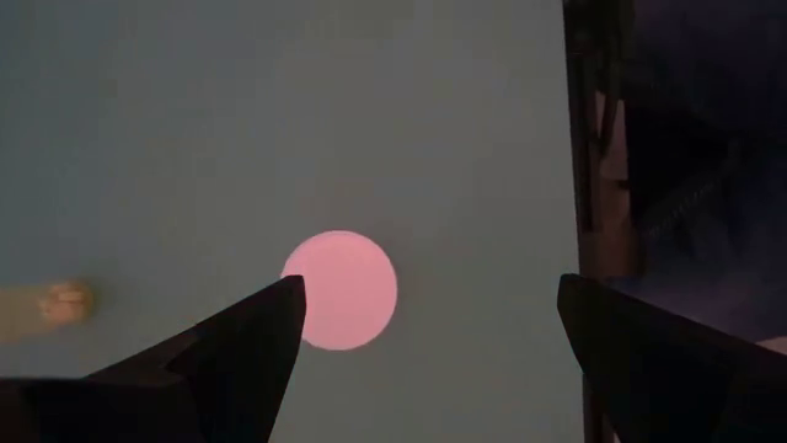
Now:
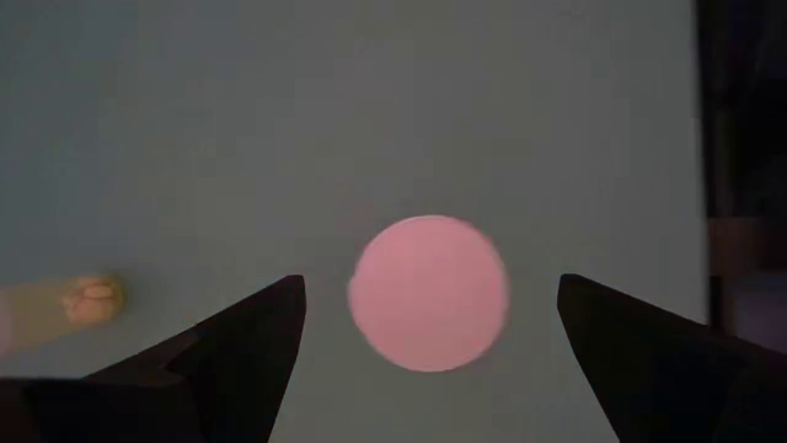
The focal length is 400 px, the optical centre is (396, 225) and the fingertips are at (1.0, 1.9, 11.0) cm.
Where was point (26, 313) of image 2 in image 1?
[7, 313]
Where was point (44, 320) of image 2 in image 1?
[21, 322]
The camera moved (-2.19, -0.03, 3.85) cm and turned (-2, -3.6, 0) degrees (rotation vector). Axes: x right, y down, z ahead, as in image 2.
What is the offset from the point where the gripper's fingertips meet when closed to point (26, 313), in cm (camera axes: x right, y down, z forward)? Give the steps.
In image 1: (7, 313)
Lens distortion: small
With the camera's turn undone = (7, 313) rotated by (2, 3.6, 0) degrees = (55, 294)
Parallax in x = 55 - 26 = 29 px
Pixels from centre = 55 - 396 = -341 px
Depth = (focal length * move right - pixels from centre * move ahead) / parallax = (400 * (-2.19) - (-341) * 3.85) / 29 = (-876 - (-1312.85)) / 29 = 436.85 / 29 = 15.1 cm
Right of the camera: about -14.2 cm
Down from the camera: about 3.4 cm
Offset = (right, down, depth) - fingertips = (-14.2, 3.4, 15.1) - (1.0, 1.9, 11.0) = (-15.2, 1.5, 4.1) cm
Between the fingers? no
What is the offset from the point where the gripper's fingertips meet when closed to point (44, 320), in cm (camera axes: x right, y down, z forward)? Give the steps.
In image 1: (21, 322)
Lens distortion: small
With the camera's turn undone = (21, 322) rotated by (2, 3.6, 0) degrees = (68, 303)
Parallax in x = 68 - 44 = 24 px
Pixels from centre = 68 - 396 = -328 px
Depth = (focal length * move right - pixels from centre * move ahead) / parallax = (400 * (-2.19) - (-328) * 3.85) / 24 = (-876 - (-1262.8)) / 24 = 386.8 / 24 = 16.1 cm
Right of the camera: about -14.4 cm
Down from the camera: about 3.9 cm
Offset = (right, down, depth) - fingertips = (-14.4, 3.9, 16.1) - (1.0, 1.9, 11.0) = (-15.4, 2.0, 5.1) cm
Between the fingers? no
